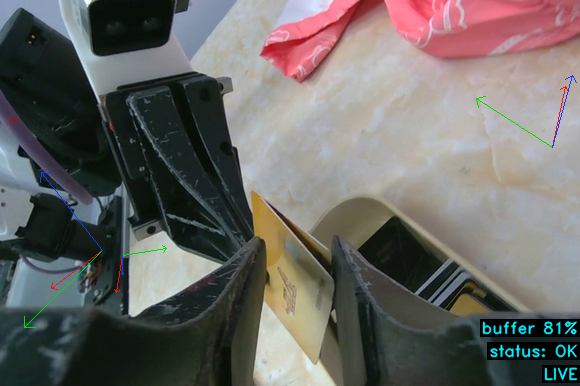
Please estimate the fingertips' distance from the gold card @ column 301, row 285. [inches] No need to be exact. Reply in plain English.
From the end effector fingertips to the gold card @ column 301, row 285 it is 1 inch.
